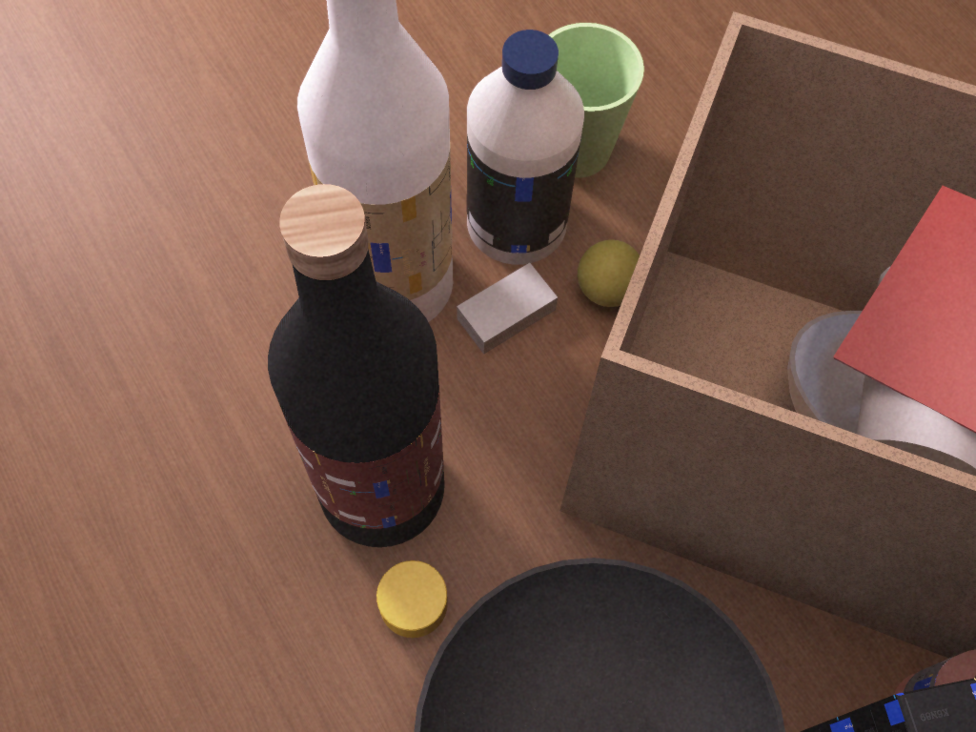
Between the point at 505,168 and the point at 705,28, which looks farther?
the point at 705,28

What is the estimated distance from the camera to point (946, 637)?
59.7cm

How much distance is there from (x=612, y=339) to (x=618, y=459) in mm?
108

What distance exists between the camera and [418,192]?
0.571 m

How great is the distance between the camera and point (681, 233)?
706 mm

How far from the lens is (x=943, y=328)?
518 millimetres

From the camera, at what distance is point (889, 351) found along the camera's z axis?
1.722ft

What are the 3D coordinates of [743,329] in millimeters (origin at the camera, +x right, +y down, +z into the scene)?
(165, -24, 707)

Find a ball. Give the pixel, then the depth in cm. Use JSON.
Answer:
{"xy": [607, 272], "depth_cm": 68.0}

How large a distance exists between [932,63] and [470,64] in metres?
0.338

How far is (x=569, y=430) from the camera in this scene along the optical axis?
67.9cm

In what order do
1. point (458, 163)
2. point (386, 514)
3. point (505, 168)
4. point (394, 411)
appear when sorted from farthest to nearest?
point (458, 163) → point (505, 168) → point (386, 514) → point (394, 411)

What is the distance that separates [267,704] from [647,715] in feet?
0.691

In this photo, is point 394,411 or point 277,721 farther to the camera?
point 277,721

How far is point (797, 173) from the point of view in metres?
0.613

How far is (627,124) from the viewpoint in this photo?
0.776m

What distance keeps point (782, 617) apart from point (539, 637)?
14.3 centimetres

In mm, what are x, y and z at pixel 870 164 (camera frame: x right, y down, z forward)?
(204, -107, 584)
